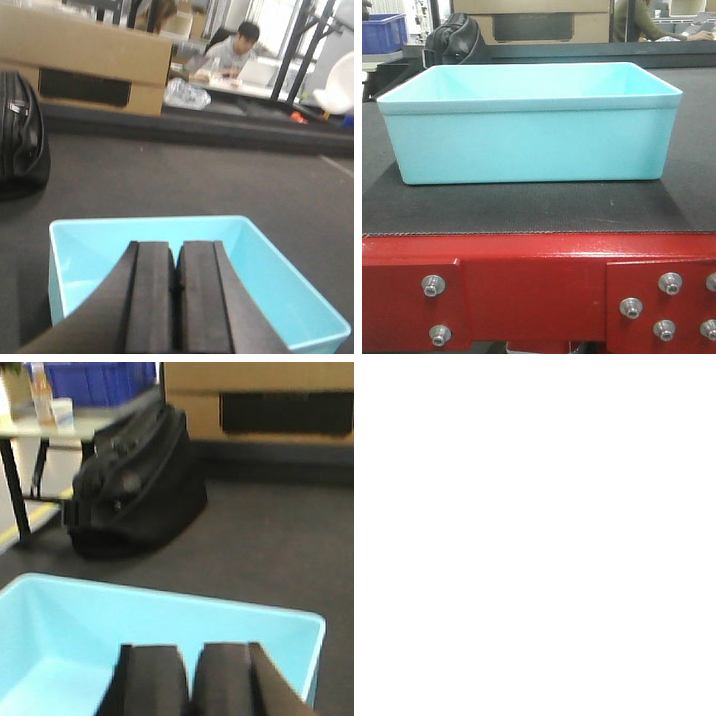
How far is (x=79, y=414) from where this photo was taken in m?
1.805

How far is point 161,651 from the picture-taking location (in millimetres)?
107

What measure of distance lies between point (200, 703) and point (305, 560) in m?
0.700

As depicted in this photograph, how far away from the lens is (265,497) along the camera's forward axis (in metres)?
0.990

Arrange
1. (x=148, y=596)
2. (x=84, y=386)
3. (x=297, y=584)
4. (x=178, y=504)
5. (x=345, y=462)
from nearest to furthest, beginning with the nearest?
1. (x=148, y=596)
2. (x=297, y=584)
3. (x=178, y=504)
4. (x=345, y=462)
5. (x=84, y=386)

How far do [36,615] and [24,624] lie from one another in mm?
16

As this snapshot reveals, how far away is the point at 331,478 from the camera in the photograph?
100.0cm

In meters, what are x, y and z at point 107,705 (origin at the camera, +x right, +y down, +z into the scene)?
(-0.012, 0.028, 0.093)

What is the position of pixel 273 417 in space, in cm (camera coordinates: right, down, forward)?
(18.1, -22.9, 101.4)

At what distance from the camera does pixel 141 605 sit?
542mm

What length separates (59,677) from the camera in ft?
1.918

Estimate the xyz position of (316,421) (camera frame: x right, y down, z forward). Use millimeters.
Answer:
(254, -215, 987)

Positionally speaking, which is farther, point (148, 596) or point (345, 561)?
point (345, 561)

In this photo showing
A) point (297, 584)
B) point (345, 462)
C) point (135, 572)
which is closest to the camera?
point (297, 584)

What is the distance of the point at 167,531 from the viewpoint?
0.852m

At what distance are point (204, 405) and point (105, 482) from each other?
368 millimetres

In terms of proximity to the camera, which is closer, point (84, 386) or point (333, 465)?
point (333, 465)

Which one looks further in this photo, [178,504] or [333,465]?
[333,465]

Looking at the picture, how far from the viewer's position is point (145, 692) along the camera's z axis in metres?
0.094

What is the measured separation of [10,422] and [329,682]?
1.455 meters

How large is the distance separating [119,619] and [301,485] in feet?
1.897

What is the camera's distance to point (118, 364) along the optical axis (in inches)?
70.29

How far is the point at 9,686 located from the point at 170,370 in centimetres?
70.3
